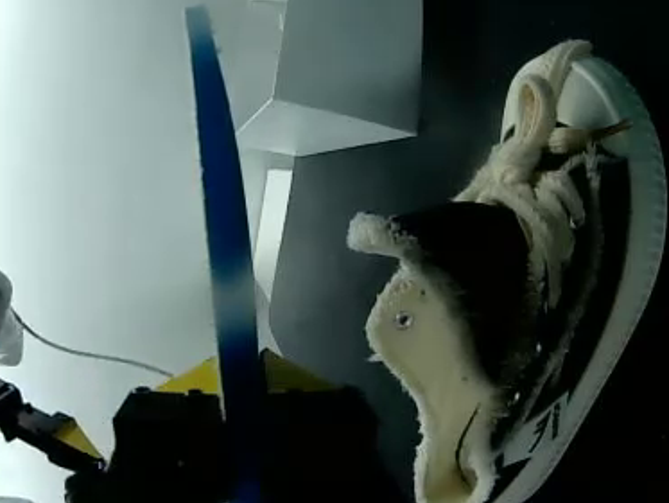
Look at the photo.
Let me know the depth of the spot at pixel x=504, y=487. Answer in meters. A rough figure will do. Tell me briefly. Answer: About 0.15 m from the camera.
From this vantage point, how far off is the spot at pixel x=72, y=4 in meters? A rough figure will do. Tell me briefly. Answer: Roughly 1.00 m.
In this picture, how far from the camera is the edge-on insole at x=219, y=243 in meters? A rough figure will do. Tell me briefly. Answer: Roughly 0.08 m.
